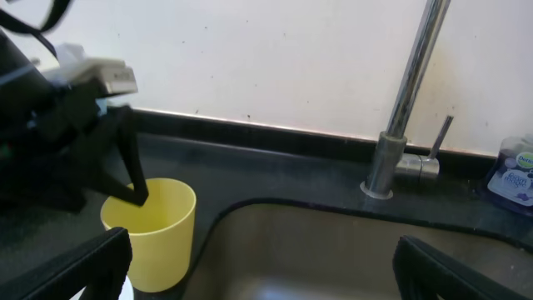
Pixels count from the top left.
Input: Which direction and how far sideways to align the fingertips with the faucet at (409, 108) in cm?
Output: right 18.0
Input: distance from camera to the faucet at (409, 108) in cm? Leave out the unit.
Output: 34.9
